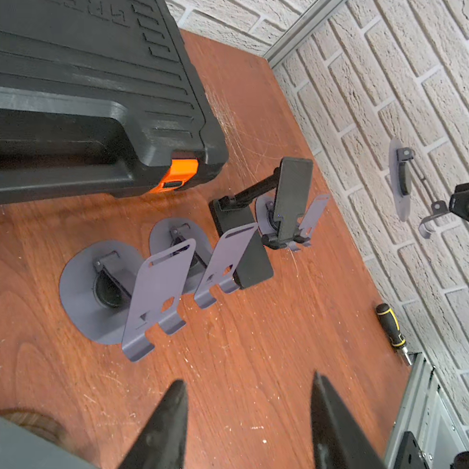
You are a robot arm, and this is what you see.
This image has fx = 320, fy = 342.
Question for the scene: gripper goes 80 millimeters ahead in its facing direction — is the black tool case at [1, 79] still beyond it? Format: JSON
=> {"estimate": true}
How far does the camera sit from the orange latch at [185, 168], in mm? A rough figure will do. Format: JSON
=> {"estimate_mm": 324}
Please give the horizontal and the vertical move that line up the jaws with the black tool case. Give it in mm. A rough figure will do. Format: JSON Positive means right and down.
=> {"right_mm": -169, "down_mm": -62}
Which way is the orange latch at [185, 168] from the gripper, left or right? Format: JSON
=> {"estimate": "left"}
